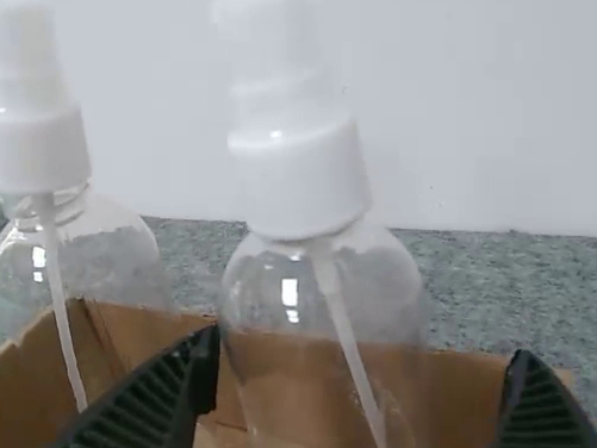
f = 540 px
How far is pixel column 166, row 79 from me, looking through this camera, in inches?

Close to 11.4 in.

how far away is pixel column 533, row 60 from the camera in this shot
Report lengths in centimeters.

Pixel column 533, row 60 sits about 23.0 cm away.

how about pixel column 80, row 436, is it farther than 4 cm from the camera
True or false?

True

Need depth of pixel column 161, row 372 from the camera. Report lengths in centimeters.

Roughly 10.4 cm from the viewpoint.

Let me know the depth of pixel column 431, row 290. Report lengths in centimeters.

24.3 cm or so.

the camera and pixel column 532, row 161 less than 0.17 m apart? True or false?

False

